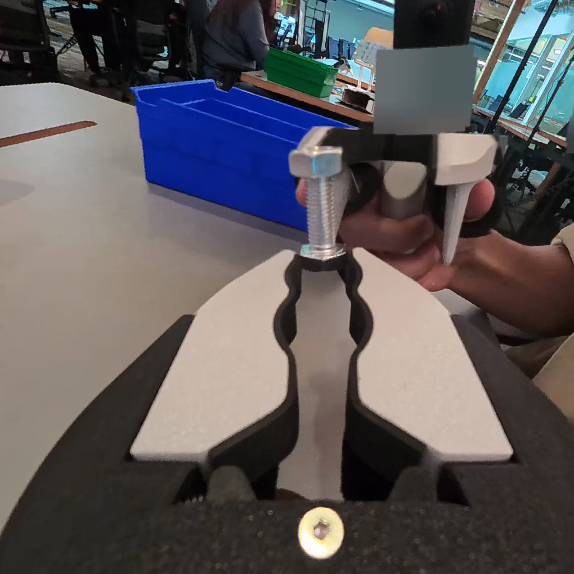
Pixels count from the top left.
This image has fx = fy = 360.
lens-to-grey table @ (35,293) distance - 27.6 cm.
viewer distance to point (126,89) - 353.6 cm.
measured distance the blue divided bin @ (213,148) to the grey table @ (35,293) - 22.7 cm.
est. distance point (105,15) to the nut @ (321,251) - 413.2 cm.
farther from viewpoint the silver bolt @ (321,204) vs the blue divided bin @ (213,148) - The blue divided bin.
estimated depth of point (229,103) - 57.0 cm.
